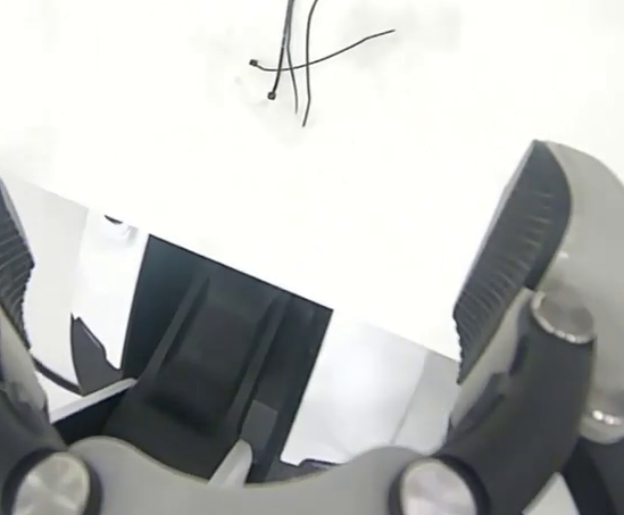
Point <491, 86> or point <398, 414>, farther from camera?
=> Point <398, 414>.
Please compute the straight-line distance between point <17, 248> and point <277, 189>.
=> 0.256 meters.
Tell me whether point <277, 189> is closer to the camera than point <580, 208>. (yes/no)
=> No.
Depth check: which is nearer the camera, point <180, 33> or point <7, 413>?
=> Point <7, 413>.
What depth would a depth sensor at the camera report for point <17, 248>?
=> 0.105 meters.
